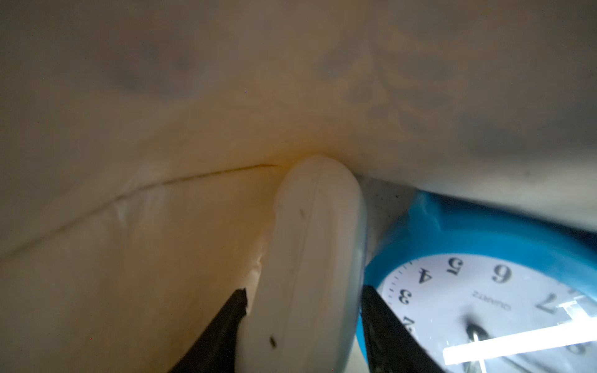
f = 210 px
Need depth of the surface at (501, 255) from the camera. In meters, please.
0.074 m
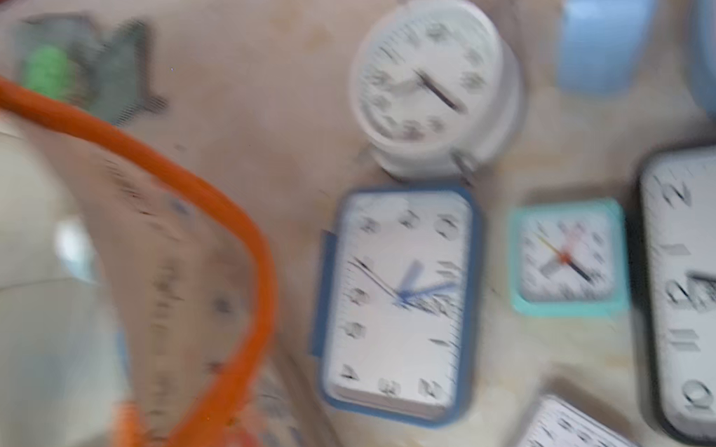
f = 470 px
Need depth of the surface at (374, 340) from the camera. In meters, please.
0.326 m
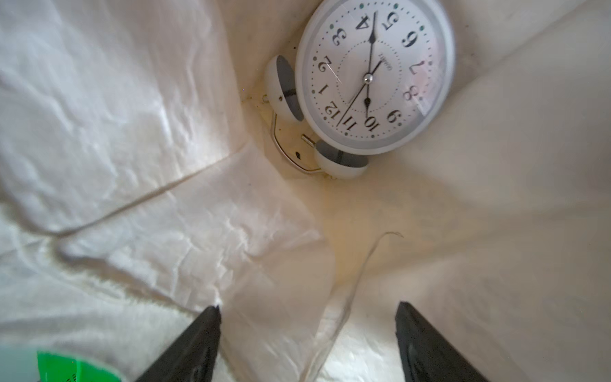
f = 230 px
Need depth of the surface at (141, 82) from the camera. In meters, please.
0.063 m
